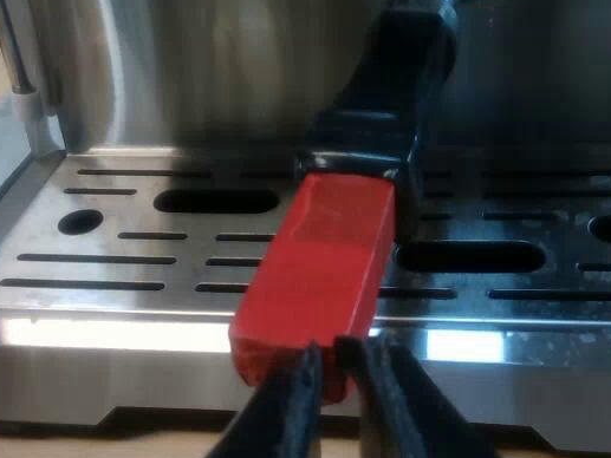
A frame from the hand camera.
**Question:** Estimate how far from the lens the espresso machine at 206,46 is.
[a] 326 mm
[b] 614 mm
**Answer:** a

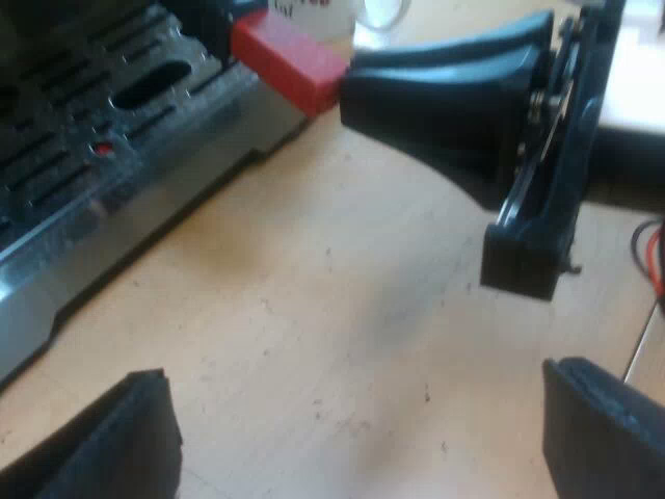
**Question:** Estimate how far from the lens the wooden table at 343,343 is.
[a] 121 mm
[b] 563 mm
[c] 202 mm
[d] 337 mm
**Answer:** d

